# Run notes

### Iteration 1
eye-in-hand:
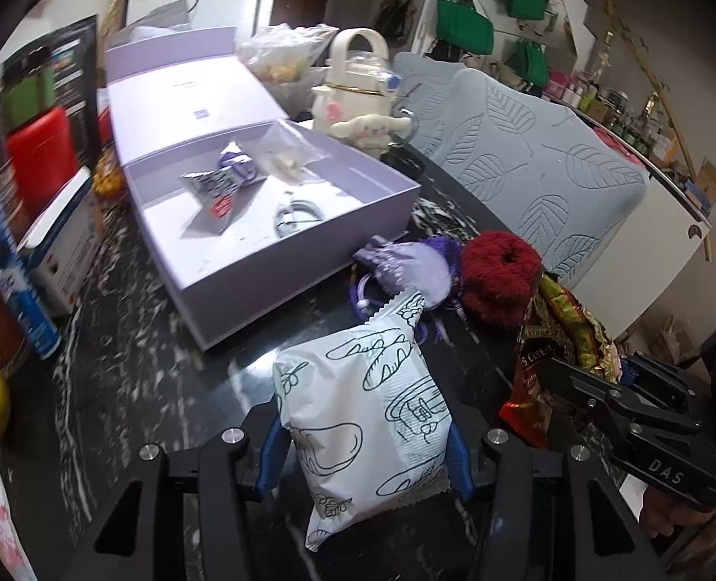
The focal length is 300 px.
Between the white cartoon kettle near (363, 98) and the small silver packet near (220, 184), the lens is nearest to the small silver packet.
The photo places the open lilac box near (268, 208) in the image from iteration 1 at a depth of 0.285 meters.

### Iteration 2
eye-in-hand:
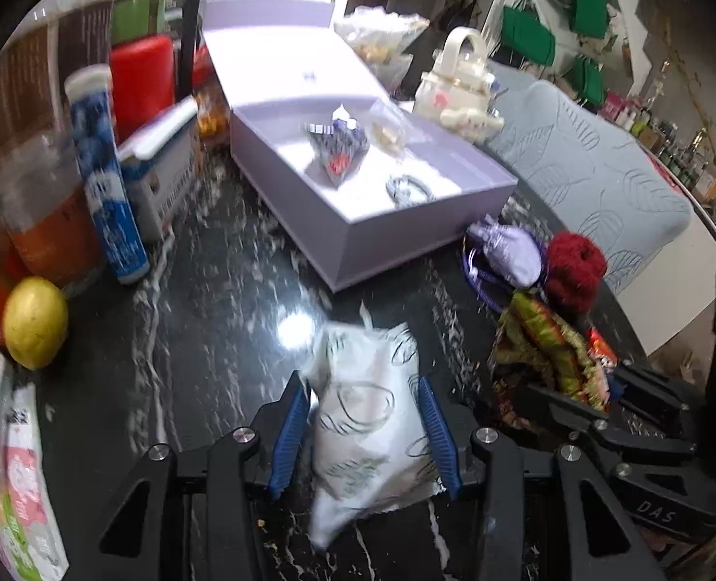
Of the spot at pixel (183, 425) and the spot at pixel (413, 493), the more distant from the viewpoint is the spot at pixel (183, 425).
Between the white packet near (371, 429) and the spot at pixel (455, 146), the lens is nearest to the white packet near (371, 429).
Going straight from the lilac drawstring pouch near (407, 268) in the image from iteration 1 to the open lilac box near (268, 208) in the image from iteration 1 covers 0.161 meters.
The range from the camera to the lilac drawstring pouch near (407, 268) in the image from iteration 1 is 0.216 meters.
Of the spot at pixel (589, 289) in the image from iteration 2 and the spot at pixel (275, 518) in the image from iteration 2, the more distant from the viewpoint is the spot at pixel (589, 289) in the image from iteration 2.
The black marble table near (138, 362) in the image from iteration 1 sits 0.157 meters from the camera.
